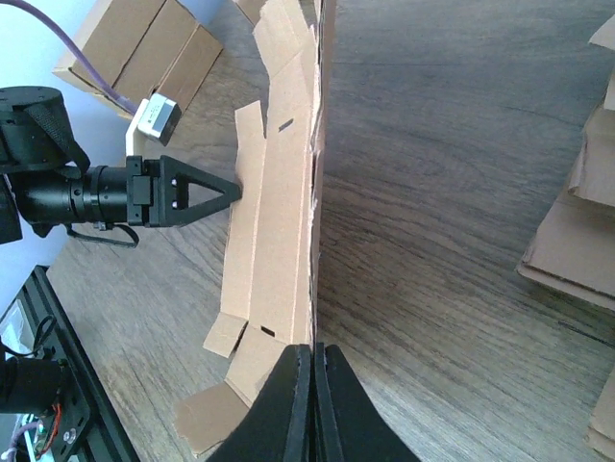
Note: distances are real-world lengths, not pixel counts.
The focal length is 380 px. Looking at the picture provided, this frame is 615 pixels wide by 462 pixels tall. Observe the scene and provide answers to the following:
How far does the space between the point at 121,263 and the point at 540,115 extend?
0.52 meters

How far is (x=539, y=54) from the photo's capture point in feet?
0.99

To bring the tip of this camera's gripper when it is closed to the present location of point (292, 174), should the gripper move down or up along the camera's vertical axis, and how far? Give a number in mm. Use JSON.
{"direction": "up", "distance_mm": 78}

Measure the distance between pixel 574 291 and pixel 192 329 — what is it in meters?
0.34

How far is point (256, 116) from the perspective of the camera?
369mm

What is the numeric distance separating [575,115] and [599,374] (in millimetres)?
178

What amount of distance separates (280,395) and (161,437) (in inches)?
14.57

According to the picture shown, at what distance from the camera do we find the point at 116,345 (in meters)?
0.46

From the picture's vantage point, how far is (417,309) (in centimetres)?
27.7

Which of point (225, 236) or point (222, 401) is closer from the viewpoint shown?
point (222, 401)

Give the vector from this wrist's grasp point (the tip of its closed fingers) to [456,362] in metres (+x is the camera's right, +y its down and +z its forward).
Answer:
(0.099, 0.053, 0.153)

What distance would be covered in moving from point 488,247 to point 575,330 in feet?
0.24

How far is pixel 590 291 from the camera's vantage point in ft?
0.65

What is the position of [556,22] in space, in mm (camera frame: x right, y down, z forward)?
(207, -171, 305)

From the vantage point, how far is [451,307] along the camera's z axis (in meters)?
0.26

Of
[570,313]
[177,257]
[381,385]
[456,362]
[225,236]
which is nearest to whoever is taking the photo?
[570,313]

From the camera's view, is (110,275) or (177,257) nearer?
(177,257)

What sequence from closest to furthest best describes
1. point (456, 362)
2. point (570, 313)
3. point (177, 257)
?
point (570, 313) → point (456, 362) → point (177, 257)

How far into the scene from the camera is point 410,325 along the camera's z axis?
27.5 cm

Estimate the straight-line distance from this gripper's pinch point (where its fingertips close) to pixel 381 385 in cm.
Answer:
19.8

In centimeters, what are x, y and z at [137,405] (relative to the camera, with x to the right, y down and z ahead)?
(-18.0, 18.8, 40.0)

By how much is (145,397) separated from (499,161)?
0.41 meters

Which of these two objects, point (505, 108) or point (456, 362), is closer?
point (456, 362)

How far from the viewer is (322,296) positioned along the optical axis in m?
0.33

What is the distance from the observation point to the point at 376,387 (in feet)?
0.89

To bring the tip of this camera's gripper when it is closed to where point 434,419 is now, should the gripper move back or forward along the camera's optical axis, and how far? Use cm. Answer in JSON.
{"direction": "forward", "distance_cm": 14.7}

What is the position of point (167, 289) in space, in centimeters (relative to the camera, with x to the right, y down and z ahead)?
(-16.6, 7.0, 45.0)
